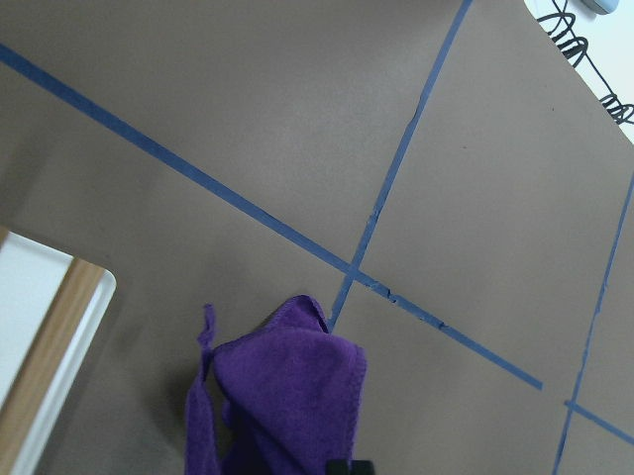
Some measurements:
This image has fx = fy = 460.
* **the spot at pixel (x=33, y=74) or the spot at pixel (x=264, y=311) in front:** the spot at pixel (x=33, y=74)
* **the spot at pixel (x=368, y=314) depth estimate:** 16.9 inches
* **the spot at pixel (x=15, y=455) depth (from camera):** 10.7 inches
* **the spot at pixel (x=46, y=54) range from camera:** 11.9 inches
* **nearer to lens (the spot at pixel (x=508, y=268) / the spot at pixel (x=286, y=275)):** the spot at pixel (x=286, y=275)
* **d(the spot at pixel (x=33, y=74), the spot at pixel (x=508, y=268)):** 19.4 inches
